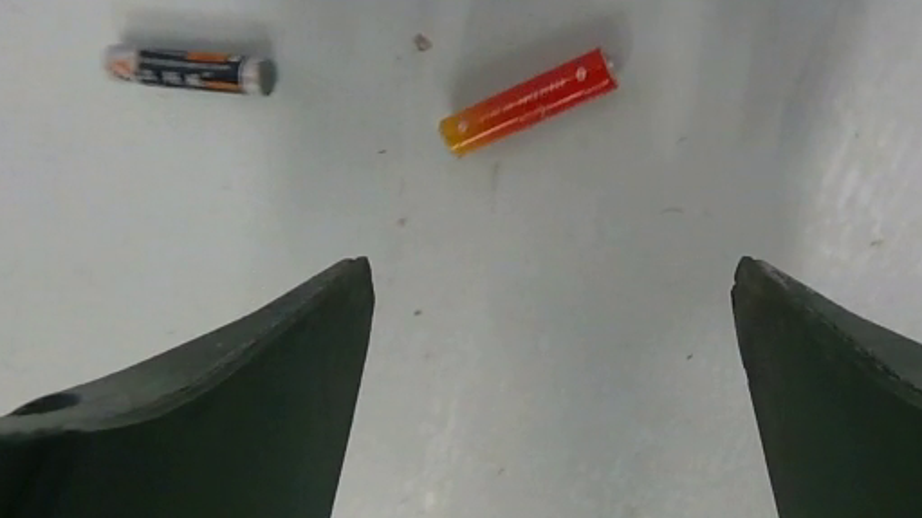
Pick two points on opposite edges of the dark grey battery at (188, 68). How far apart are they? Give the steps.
True size ≈ 4.3 cm
Edges: (104, 62), (275, 76)
Apparent size = sqrt((275 - 104)^2 + (76 - 62)^2) = 172 px
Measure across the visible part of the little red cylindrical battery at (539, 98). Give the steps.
True size ≈ 4.3 cm
Edges: (446, 141), (610, 66)
Apparent size = sqrt((610 - 446)^2 + (141 - 66)^2) = 180 px
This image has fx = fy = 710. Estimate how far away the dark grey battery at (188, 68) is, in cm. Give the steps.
Depth = focal length * true size / apparent size = 710 * 4.3 / 172 = 17.8 cm
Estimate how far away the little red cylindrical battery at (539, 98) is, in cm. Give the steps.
Depth = focal length * true size / apparent size = 710 * 4.3 / 180 = 17.0 cm
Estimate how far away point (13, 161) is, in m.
0.200
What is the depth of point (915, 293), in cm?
16.9
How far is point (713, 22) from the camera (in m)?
0.157
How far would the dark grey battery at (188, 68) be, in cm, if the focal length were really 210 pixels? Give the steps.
Depth = focal length * true size / apparent size = 210 * 4.3 / 172 = 5.2 cm
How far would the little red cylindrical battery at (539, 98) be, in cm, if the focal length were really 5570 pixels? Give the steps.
Depth = focal length * true size / apparent size = 5570 * 4.3 / 180 = 133.1 cm
